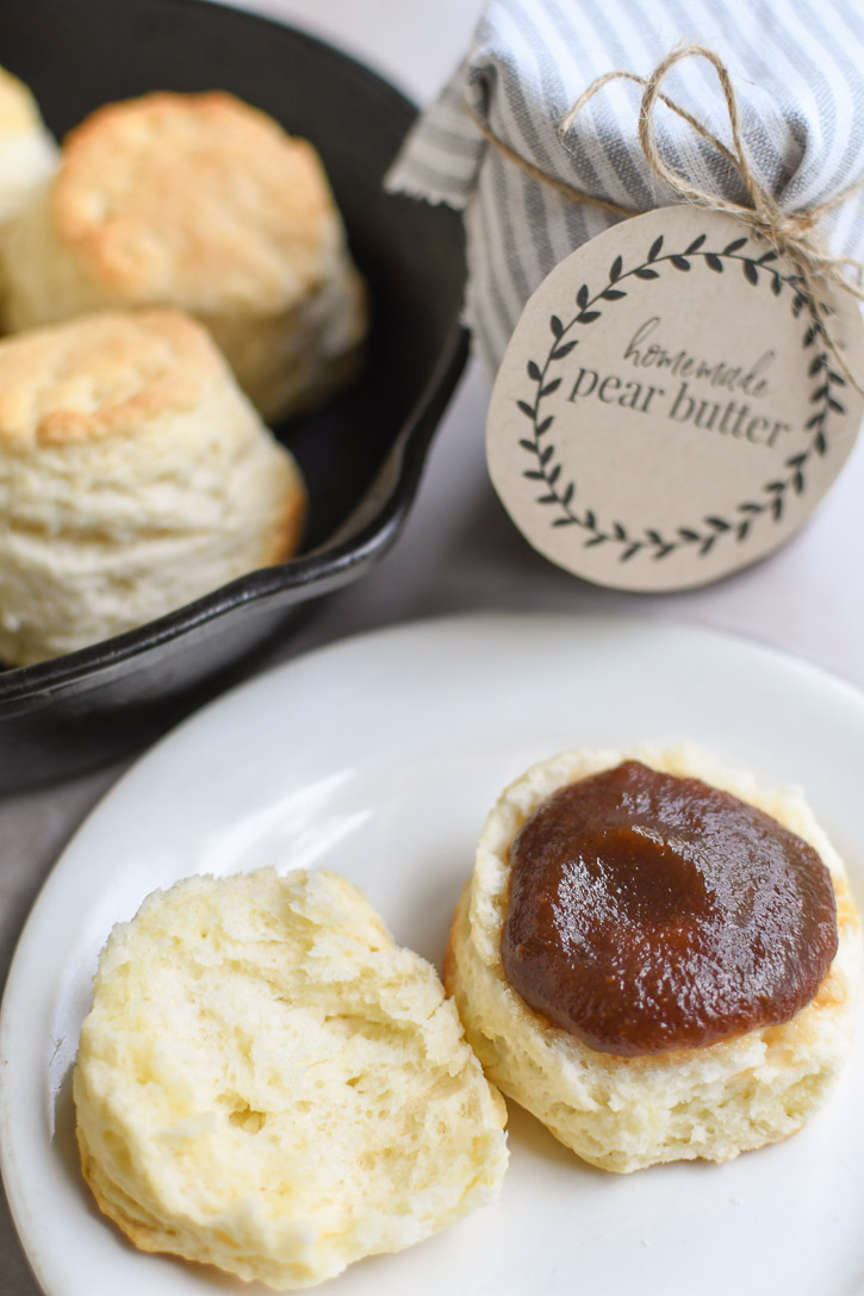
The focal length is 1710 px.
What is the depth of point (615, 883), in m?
0.248
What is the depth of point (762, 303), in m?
0.258
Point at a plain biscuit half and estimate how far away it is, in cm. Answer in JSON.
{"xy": [277, 1084], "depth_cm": 24.1}
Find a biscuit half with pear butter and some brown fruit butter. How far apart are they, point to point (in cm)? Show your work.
Biscuit half with pear butter: pixel (656, 957), depth: about 23.9 cm
Brown fruit butter: pixel (662, 914), depth: about 24.3 cm
Offset in the image plane: about 0.6 cm
Depth offset = 24.3 - 23.9 = 0.4 cm
Distance = sqrt(offset in the image plane^2 + depth offset^2) = sqrt(0.6^2 + 0.4^2) = 0.7 cm
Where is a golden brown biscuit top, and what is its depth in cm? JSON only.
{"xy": [196, 205], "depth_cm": 32.7}
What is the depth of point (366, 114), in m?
0.351
